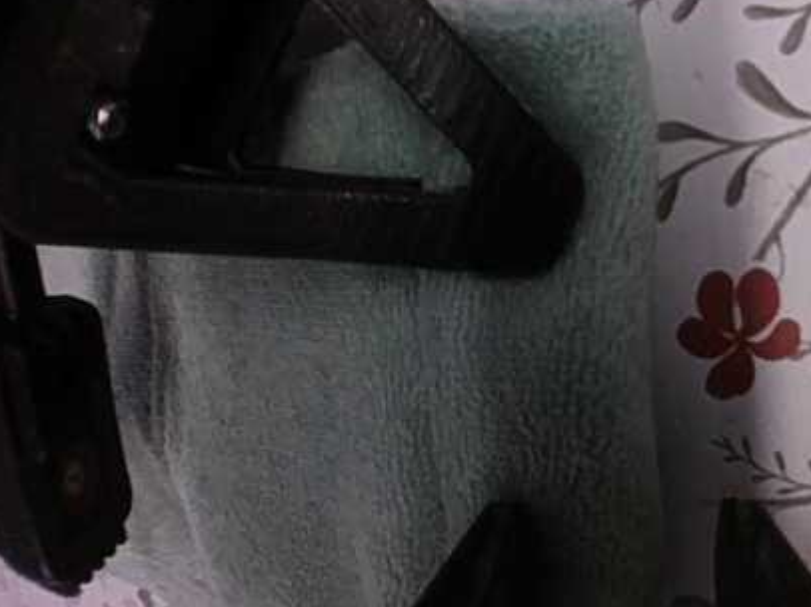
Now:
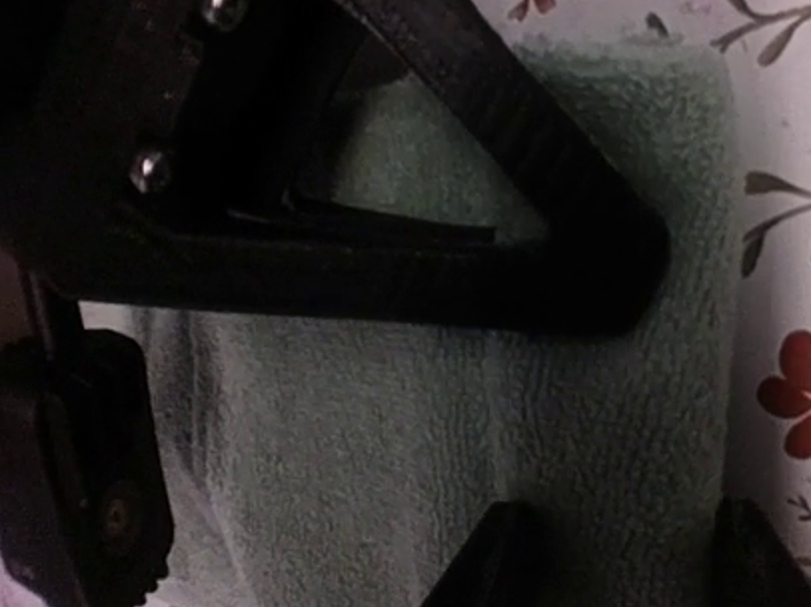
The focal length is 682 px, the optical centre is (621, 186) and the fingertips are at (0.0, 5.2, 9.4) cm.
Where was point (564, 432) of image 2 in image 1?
[499, 372]
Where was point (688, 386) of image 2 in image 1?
[610, 320]
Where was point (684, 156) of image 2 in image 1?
[595, 102]
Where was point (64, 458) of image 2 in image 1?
[24, 411]
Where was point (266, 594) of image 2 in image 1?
[222, 558]
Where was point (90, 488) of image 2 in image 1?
[49, 443]
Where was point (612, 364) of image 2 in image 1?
[537, 302]
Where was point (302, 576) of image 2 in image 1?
[255, 537]
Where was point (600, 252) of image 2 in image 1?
[517, 193]
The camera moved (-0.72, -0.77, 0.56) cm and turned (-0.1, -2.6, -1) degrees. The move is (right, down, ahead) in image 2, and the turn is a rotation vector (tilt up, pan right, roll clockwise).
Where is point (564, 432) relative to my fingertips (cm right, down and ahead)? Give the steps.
In image 1: (499, 372)
Lens distortion: small
With the camera's turn undone = (499, 372) rotated by (0.1, 2.6, 1) degrees = (528, 368)
Shift in y = 368 - 432 = -64 px
Pixels from centre = 368 - 186 = 182 px
Depth = (focal length × move down - pixels from centre × move ahead) / shift = (682 × (-0.77) - 182 × 0.56) / (-64) = (-525.14 - 101.92) / (-64) = -627.06 / (-64) = 9.8 cm
Right of the camera ≈ -0.9 cm
Down from the camera ≈ 3.7 cm
From the fingertips = (right, down, depth) - fingertips = (-0.9, 3.7, 9.8) - (0.0, 5.2, 9.4) = (-0.9, -1.5, 0.4) cm
Is that point where the fingertips would close? maybe
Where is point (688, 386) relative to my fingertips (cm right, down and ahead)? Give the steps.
In image 1: (610, 320)
Lens distortion: small
With the camera's turn undone = (610, 320) rotated by (0.1, 2.6, 1) degrees = (639, 319)
Shift in y = 319 - 386 = -67 px
Pixels from centre = 319 - 186 = 133 px
Depth = (focal length × move down - pixels from centre × move ahead) / shift = (682 × (-0.77) - 133 × 0.56) / (-67) = (-525.14 - 74.48) / (-67) = -599.62 / (-67) = 8.9 cm
Right of the camera = (x - centre x) × depth / focal length = (688 - 621) × 8.9 / 682 = 0.9 cm
Down from the camera = (y - centre y) × depth / focal length = (386 - 186) × 8.9 / 682 = 2.6 cm
From the fingertips = (right, down, depth) - fingertips = (0.9, 2.6, 8.9) - (0.0, 5.2, 9.4) = (0.9, -2.6, -0.5) cm
Is that point where the fingertips would close? no
